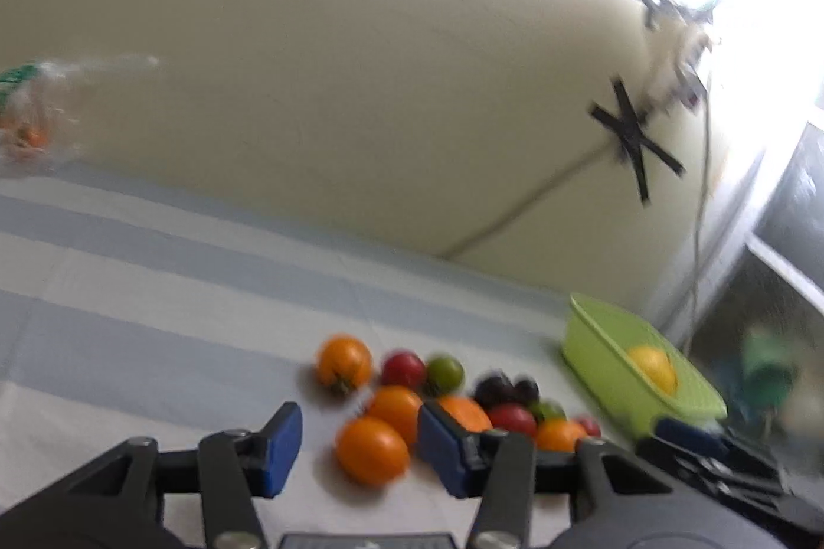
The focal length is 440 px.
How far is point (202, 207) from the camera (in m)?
0.381
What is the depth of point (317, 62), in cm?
37.2
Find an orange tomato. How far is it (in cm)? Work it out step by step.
Location: (370, 449)
Edge pixels: (345, 471), (396, 431)
Size in pixels = sqrt((396 - 345)**2 + (471 - 431)**2) = 65 px
Actual size ~ 3.0 cm
Depth = focal length * actual size / size in pixels = 440 * 3.0 / 65 = 20.3 cm
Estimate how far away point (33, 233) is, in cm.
23.7
